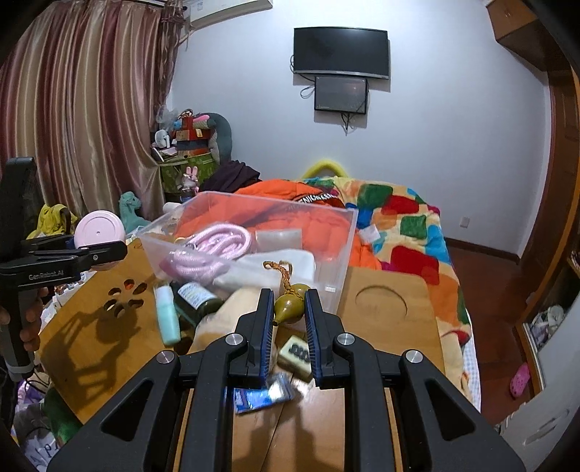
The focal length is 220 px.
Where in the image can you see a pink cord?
[218,241]

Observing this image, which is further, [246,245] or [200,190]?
[200,190]

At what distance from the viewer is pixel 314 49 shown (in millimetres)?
1233

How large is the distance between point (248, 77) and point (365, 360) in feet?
6.87

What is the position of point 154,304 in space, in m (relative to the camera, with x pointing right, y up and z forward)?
(-0.167, -0.080, 0.243)

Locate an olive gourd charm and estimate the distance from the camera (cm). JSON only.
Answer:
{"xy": [290, 305], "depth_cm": 11.8}

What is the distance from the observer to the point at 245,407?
142mm

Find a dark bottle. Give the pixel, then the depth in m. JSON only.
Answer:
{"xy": [194, 296], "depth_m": 0.204}

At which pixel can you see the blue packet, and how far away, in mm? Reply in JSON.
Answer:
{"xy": [261, 396], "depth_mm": 152}

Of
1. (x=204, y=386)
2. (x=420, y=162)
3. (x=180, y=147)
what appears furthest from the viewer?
(x=180, y=147)

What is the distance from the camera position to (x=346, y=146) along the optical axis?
63.59 inches

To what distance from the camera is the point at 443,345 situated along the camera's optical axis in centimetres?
28.4

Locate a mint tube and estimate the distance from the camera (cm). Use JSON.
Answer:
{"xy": [168, 314], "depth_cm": 20.8}

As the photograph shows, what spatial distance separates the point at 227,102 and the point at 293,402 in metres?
2.14

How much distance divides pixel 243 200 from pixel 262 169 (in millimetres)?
1688

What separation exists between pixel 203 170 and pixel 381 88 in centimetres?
156.0

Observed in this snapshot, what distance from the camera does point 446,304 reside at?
42.2 centimetres

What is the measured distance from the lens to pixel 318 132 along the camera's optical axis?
5.340 ft

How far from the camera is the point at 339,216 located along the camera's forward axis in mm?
305

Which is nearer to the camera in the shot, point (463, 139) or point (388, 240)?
point (388, 240)

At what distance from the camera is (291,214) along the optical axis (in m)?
0.33

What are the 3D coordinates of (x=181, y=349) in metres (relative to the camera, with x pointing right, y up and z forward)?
(-0.107, -0.111, 0.194)
